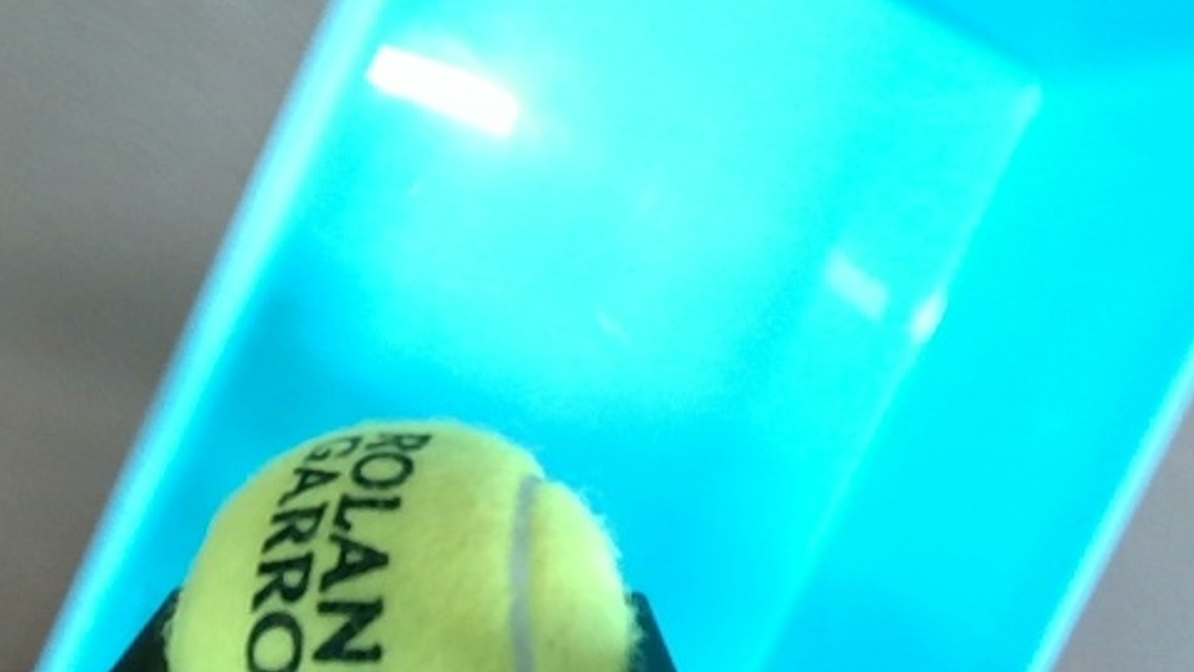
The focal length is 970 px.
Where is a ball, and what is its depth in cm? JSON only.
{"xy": [404, 625], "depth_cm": 11.4}
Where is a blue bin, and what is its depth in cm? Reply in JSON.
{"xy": [774, 135], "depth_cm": 33.0}
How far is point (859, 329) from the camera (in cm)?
34.4
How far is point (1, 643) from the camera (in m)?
0.315
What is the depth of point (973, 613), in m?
0.288
